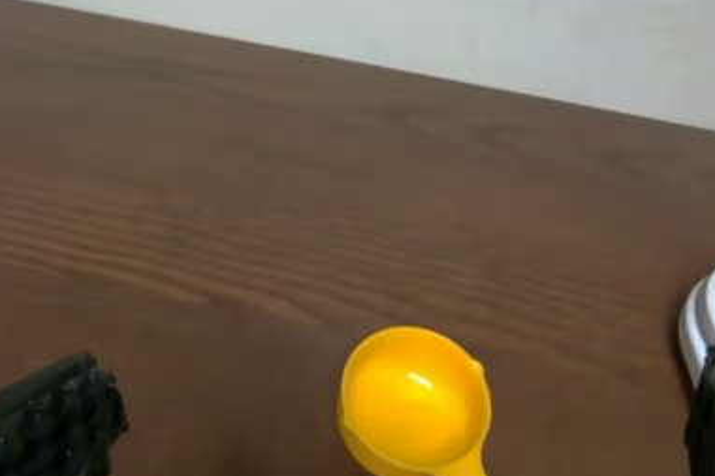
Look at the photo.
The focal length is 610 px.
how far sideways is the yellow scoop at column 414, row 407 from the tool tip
3 mm right
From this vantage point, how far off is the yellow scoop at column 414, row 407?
282 mm
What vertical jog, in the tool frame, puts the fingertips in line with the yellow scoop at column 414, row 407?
146 mm down
